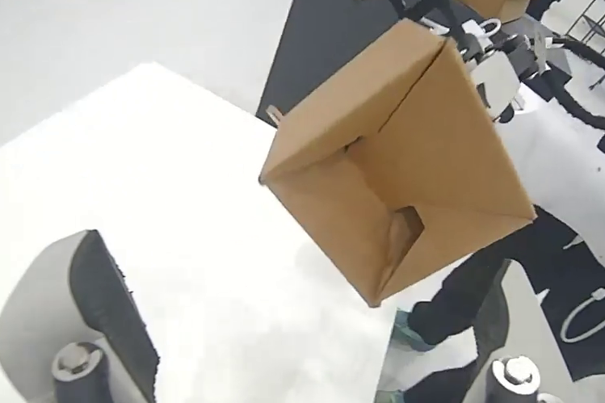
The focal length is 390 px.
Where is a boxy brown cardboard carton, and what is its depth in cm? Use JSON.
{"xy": [394, 169], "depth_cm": 16.5}
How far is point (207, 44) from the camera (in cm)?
203.1
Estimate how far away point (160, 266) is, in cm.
49.5
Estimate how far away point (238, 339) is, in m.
0.48
